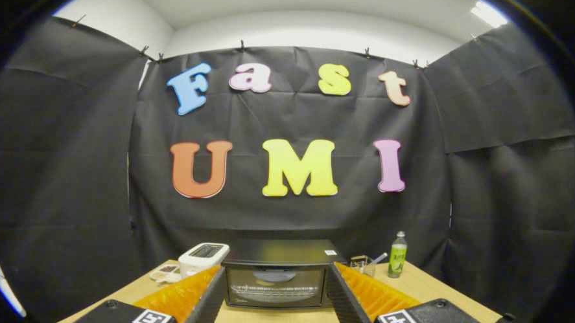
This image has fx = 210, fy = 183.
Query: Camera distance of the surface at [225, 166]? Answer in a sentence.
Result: From the look of it, the surface at [225, 166] is 95.1 cm from the camera.
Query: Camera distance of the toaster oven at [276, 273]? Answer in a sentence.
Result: From the look of it, the toaster oven at [276, 273] is 44.3 cm from the camera.
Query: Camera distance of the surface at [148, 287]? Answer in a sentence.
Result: From the look of it, the surface at [148, 287] is 46.3 cm from the camera.
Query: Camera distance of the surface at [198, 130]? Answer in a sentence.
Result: From the look of it, the surface at [198, 130] is 98.9 cm from the camera.
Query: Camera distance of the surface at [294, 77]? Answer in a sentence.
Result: From the look of it, the surface at [294, 77] is 108.4 cm from the camera.
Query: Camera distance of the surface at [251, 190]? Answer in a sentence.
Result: From the look of it, the surface at [251, 190] is 92.9 cm from the camera.
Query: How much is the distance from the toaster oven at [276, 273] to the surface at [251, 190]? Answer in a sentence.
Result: The actual distance between the toaster oven at [276, 273] and the surface at [251, 190] is close to 53.2 cm.
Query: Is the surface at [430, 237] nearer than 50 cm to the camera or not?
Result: No.
